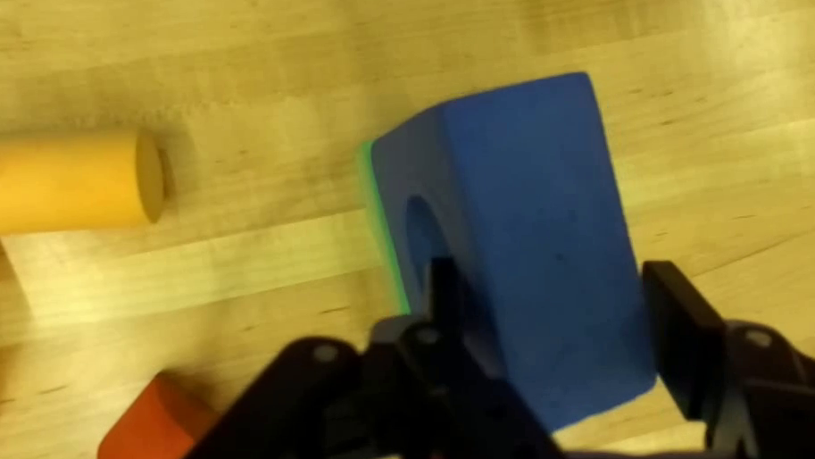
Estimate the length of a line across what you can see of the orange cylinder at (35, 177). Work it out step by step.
True span ≈ 3.6 cm
Opposite edges: (34, 132), (38, 231)
Span in the image = √((38 - 34)² + (231 - 132)²) = 99 px
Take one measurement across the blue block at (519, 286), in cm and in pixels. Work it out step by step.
True span ≈ 7.9 cm
Opposite edges: (474, 95), (554, 429)
Span in the image = √((554 - 474)² + (429 - 95)²) = 343 px
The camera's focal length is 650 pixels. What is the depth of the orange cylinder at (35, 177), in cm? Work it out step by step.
Distance from the camera = focal length × true span / span in the image = 650 × 3.6 / 99 = 23.6 cm
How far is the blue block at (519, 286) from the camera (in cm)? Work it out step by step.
Distance from the camera = focal length × true span / span in the image = 650 × 7.9 / 343 = 15.0 cm
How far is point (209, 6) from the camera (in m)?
0.27
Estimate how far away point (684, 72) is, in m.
0.31
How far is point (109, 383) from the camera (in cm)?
27.3
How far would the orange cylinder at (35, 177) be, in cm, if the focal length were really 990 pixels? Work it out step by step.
Distance from the camera = focal length × true span / span in the image = 990 × 3.6 / 99 = 36.0 cm
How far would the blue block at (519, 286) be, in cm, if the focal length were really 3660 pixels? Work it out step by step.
Distance from the camera = focal length × true span / span in the image = 3660 × 7.9 / 343 = 84.3 cm
